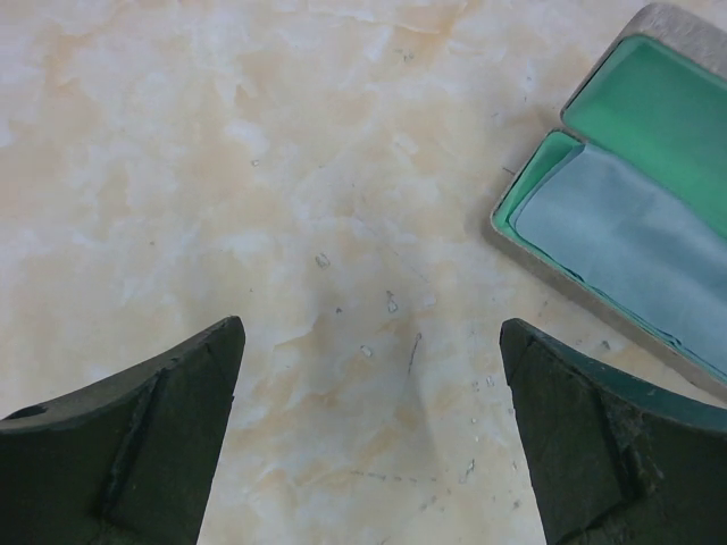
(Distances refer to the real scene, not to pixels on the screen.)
pixel 459,452 distance from pixel 608,27 - 242 millimeters.
d_depth(pixel 608,27, pixel 633,439) - 172 millimeters.
camera distance pixel 284,68 minus pixel 521,327 - 103 millimeters.
camera-to-pixel 72,206 distance - 216 millimeters.
camera-to-pixel 516,189 distance - 210 millimeters.
pixel 459,452 range from camera - 196 millimeters.
